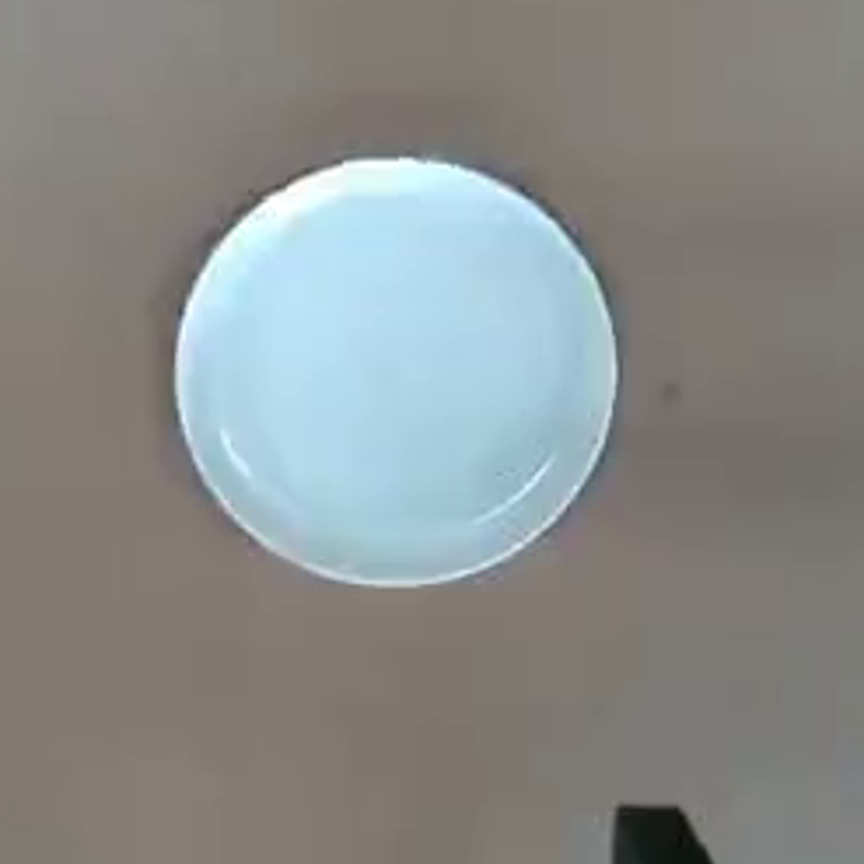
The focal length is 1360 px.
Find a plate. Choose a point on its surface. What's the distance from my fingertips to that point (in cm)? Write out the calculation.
Where the fingertips would meet: at (221, 827), depth: about 15.6 cm
Plate: at (400, 369), depth: about 58.1 cm
Ahead = object depth - fingertip depth = 58.1 - 15.6 = 42.5 cm
Right of the fingertips: about 5.4 cm
Down from the fingertips: about -5.8 cm
Distance = sqrt(ahead^2 + right^2 + down^2) = sqrt(42.5^2 + 5.4^2 + (-5.8)^2) = 43.2 cm
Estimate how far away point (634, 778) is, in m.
0.63
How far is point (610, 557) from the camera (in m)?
0.61
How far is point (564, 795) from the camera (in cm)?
63.6
